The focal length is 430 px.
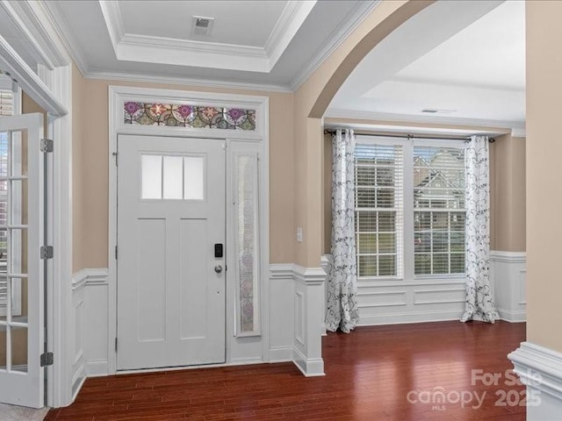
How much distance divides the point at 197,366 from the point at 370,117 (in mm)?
3420

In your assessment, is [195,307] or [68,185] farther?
[195,307]

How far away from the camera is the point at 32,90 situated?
8.47 feet

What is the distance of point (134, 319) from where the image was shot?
12.5 ft

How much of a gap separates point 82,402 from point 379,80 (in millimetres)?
3636

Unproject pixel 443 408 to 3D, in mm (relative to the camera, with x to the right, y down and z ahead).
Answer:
(1166, 1417, 3092)

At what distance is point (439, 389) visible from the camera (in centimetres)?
342

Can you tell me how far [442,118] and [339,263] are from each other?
227cm

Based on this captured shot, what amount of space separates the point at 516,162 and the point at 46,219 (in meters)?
5.58

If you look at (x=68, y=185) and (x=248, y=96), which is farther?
(x=248, y=96)

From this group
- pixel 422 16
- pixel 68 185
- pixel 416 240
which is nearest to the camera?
pixel 422 16

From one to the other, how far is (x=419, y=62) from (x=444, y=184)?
222 cm

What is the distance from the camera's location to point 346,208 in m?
5.29

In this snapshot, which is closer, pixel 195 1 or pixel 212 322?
pixel 195 1

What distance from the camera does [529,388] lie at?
150cm

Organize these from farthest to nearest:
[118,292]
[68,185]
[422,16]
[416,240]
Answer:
[416,240]
[118,292]
[68,185]
[422,16]

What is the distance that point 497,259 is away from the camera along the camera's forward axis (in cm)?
590

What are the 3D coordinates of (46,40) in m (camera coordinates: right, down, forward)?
(-1.47, -1.06, 2.71)

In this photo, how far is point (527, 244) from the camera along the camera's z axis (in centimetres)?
153

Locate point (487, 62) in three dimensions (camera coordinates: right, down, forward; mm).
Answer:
(1969, -1409, 4113)

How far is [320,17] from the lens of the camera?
2.80 meters

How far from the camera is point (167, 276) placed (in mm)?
3865

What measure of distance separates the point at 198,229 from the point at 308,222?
1006mm
